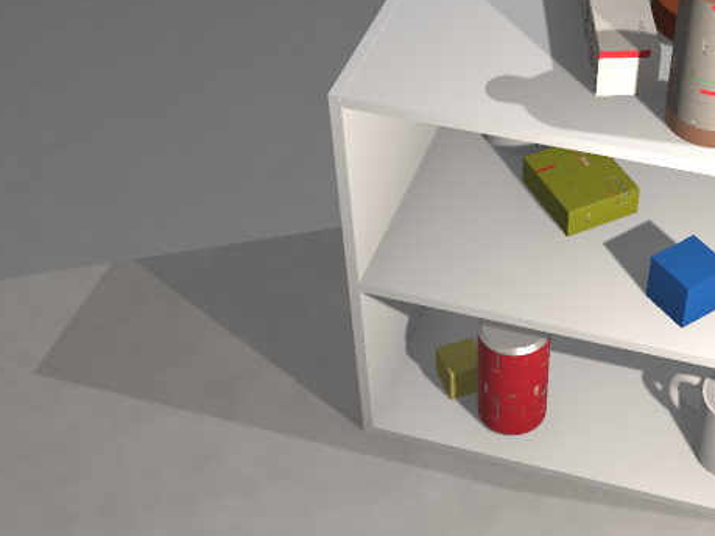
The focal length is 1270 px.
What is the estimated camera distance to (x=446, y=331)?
1.29 meters

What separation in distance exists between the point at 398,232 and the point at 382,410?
0.20 m

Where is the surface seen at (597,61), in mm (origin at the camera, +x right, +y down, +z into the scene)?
(172, -148, 903)

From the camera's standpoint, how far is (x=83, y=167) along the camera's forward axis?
2.71m

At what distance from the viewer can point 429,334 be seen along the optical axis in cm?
128.7

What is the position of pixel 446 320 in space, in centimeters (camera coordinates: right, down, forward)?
(9.1, 5.4, 129.9)

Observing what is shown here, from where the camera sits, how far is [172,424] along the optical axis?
1240 mm

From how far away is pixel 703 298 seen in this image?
999 mm

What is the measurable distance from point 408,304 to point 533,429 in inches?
6.83

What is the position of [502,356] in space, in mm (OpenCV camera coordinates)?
(127, 77, 1107)

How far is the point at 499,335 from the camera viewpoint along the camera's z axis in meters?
1.11

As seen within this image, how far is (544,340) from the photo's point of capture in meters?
1.11

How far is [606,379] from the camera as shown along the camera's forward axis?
1.23 metres

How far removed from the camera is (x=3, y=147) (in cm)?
278.0
